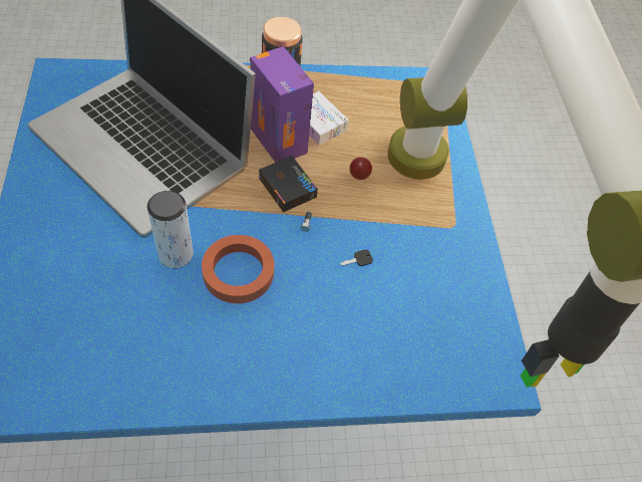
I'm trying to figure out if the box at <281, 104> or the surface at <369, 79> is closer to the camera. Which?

box at <281, 104>

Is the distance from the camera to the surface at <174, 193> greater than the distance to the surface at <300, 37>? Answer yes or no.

no

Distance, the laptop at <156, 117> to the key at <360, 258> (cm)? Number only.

44.9

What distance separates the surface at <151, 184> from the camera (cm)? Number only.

108.3

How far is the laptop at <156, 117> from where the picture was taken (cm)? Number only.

116.5

